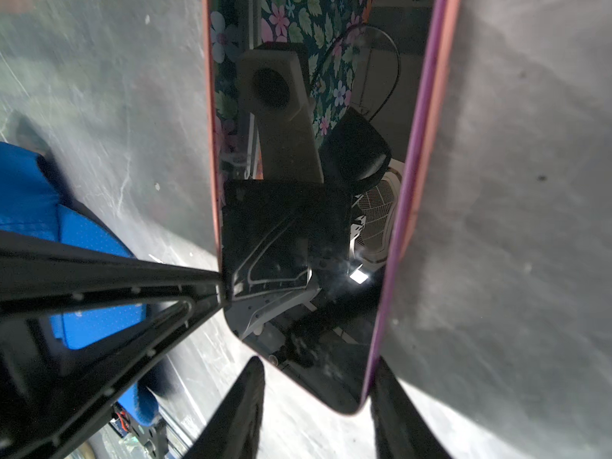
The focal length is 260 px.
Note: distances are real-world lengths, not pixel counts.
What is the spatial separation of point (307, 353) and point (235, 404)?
0.035 m

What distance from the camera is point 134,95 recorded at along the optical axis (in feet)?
0.436

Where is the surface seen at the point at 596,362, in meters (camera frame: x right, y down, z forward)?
(0.073, 0.031, 0.064)

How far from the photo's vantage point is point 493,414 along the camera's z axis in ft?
0.270

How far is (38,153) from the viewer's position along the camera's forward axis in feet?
0.716

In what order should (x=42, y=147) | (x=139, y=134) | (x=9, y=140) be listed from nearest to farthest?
(x=139, y=134), (x=42, y=147), (x=9, y=140)

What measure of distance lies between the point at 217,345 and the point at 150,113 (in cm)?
13.1

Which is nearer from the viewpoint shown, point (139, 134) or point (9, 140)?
point (139, 134)

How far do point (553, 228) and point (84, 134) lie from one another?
0.248 metres

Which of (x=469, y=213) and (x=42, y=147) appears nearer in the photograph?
(x=469, y=213)

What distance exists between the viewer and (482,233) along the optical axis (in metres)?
0.068

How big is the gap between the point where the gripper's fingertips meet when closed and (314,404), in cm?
4.9

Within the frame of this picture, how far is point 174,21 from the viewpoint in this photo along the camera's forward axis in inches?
4.07

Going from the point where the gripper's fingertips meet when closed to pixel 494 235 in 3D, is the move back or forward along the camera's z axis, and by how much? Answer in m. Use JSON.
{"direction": "back", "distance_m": 0.029}

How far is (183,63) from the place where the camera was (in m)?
0.108

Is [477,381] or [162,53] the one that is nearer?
[477,381]

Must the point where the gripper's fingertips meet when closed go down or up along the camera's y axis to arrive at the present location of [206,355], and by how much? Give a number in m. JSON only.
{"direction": "down", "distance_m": 0.032}

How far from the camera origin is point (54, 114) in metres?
0.194

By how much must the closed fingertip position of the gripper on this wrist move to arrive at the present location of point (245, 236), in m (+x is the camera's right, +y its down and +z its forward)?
(-0.024, -0.045, 0.005)

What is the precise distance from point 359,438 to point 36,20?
294 millimetres

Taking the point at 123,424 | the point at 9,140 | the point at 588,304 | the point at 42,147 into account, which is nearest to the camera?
the point at 588,304

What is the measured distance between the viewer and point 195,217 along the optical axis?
137mm

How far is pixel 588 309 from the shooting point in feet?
0.201

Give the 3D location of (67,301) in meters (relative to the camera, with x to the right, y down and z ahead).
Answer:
(-0.069, 0.019, 0.077)

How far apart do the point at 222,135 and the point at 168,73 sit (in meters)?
0.052

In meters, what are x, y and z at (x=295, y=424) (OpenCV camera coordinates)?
(-0.006, 0.101, 0.145)

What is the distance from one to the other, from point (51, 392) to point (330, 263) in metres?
0.095
